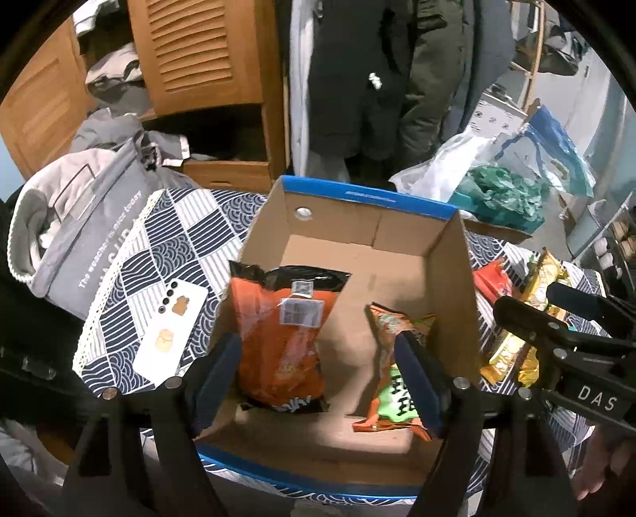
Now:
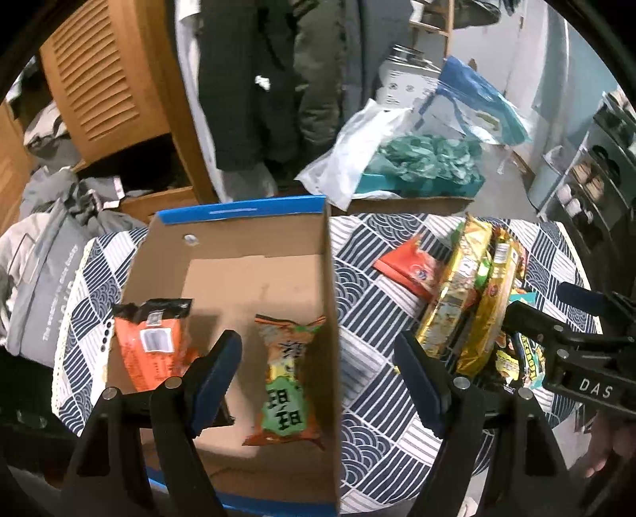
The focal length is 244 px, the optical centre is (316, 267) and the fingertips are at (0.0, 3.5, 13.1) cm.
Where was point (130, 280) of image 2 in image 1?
[249, 240]
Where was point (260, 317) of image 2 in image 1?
[375, 305]
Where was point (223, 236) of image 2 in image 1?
[344, 219]
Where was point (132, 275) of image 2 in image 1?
[251, 235]
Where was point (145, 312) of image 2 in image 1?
[283, 279]
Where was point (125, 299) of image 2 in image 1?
[244, 259]
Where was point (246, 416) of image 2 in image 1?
[344, 403]
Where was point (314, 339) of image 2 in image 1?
[430, 332]
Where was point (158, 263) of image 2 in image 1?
[272, 229]
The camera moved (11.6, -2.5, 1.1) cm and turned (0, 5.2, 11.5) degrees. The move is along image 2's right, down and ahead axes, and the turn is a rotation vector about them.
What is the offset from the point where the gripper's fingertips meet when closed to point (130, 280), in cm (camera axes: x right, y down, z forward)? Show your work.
Match in image 1: (249, 240)
Lens distortion: too large to triangulate
Depth ≈ 21.2 cm
Right of the camera ≈ -20.4 cm
Down from the camera ≈ 1.4 cm
Offset = (right, down, depth) − fingertips = (-20.4, 1.4, 21.2) − (0.0, 3.5, 13.1) = (-20.4, -2.1, 8.1) cm
If I closed now, would that point be between the fingertips? no
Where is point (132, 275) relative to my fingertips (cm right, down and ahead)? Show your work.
Match in image 1: (251, 235)
Lens distortion: too large to triangulate
Depth ≈ 21.5 cm
Right of the camera ≈ -20.4 cm
Down from the camera ≈ 0.8 cm
Offset = (right, down, depth) − fingertips = (-20.4, 0.8, 21.5) − (0.0, 3.5, 13.1) = (-20.4, -2.7, 8.4) cm
If I closed now, would that point be between the fingertips? no
